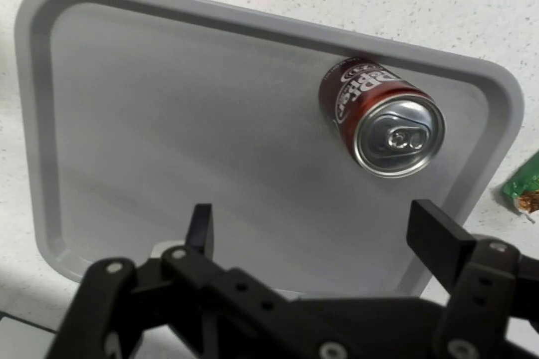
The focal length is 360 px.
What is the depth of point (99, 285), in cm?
9.8
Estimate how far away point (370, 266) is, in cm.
40.1
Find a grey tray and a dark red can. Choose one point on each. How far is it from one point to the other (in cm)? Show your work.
Grey tray: at (169, 125), depth ≈ 32.3 cm
Dark red can: at (364, 100), depth ≈ 21.8 cm
Difference in the image plane ≈ 13.8 cm
Depth difference = 32.3 − 21.8 = 10.5 cm
Total distance = √(difference in the image plane² + depth difference²) = √(13.8² + 10.5²) = 17.3 cm
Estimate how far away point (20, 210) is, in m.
0.37
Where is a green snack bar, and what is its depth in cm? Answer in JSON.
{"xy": [538, 180], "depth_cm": 32.8}
